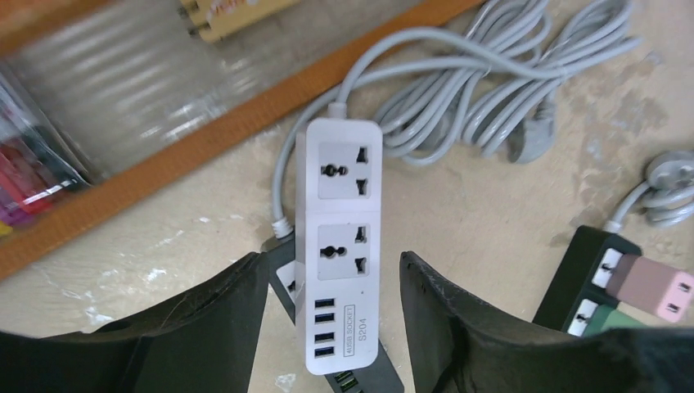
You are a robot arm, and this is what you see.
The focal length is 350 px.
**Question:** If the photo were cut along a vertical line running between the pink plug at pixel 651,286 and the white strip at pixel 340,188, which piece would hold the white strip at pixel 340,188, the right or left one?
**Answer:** left

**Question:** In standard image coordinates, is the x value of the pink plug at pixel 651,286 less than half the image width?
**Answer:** no

